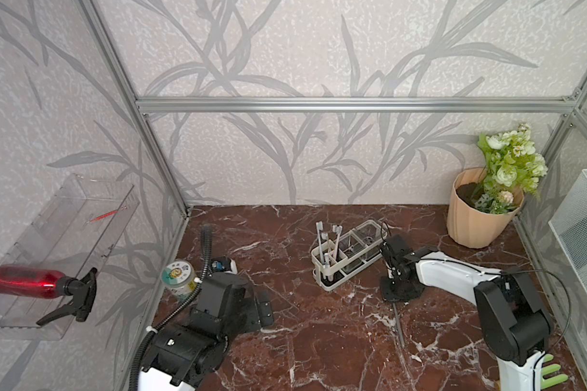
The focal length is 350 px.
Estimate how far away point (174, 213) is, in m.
1.23
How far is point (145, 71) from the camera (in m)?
0.91
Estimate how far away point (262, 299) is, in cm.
67.1
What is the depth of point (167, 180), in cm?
113.2
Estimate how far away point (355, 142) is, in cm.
108.5
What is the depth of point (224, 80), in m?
0.93
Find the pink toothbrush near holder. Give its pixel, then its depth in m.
(337, 228), 0.924 m
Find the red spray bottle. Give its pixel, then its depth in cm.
(37, 282), 55.7 cm
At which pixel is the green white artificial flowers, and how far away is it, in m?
(514, 166), 0.933 m
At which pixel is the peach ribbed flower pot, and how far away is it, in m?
(471, 226), 1.029 m
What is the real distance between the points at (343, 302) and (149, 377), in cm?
60.3
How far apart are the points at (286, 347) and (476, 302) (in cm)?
52.9
